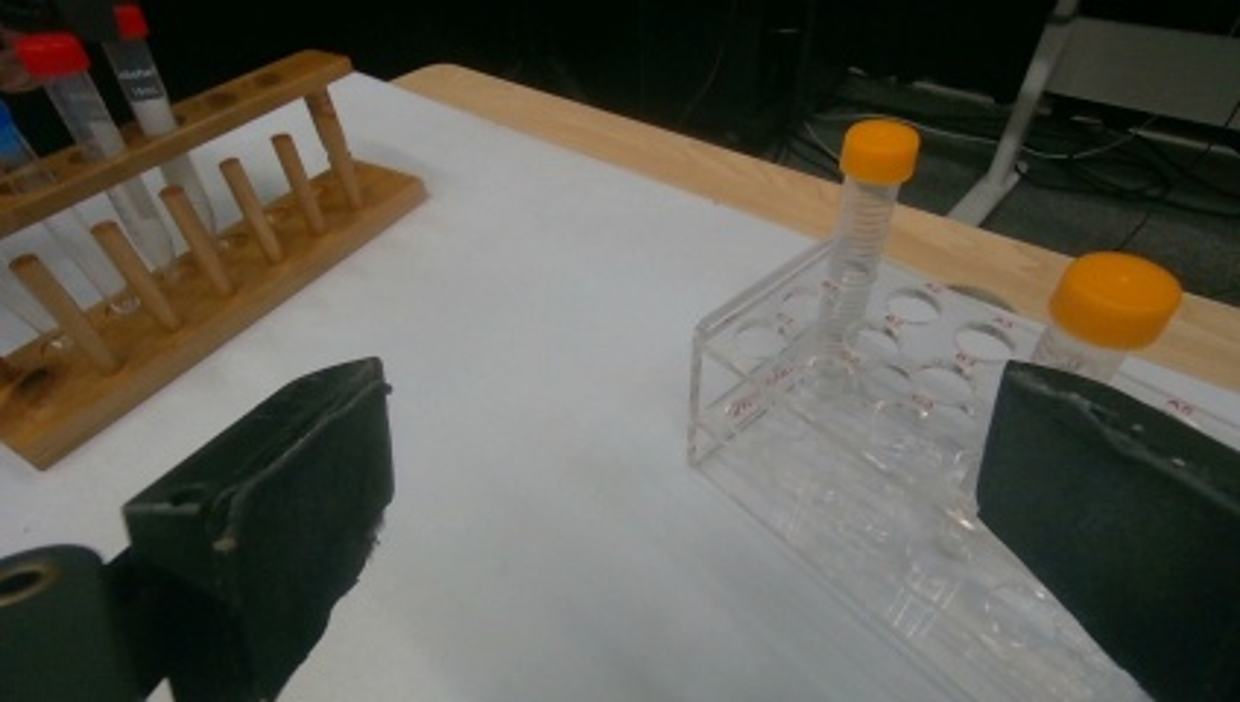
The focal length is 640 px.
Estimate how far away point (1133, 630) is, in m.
0.07
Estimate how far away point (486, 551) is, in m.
0.23
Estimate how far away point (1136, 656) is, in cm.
6.5
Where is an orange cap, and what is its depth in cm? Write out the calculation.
Position in the image: (1118, 293)
Edge pixels: (1094, 341), (1136, 257)
Span in the image = √((1136 − 1094)² + (341 − 257)²) = 94 px
Actual span ≈ 2.1 cm
Depth = focal length × actual span / span in the image = 640 × 2.1 / 94 = 14.3 cm
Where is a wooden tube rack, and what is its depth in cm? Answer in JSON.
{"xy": [71, 390], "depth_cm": 27.6}
